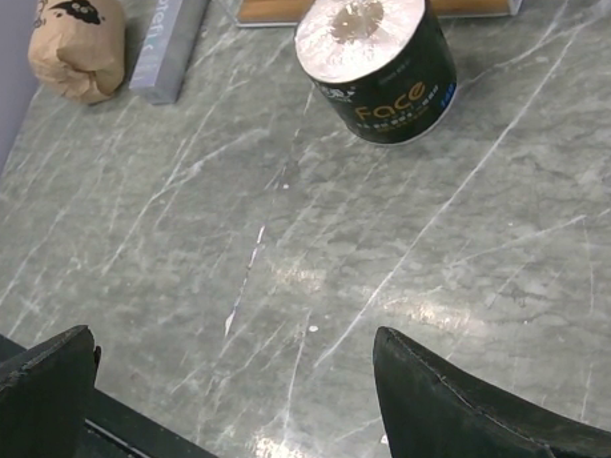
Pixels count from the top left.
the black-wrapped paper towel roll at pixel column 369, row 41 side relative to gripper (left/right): Right.
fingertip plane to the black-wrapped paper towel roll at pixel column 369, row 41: 28.1 centimetres.
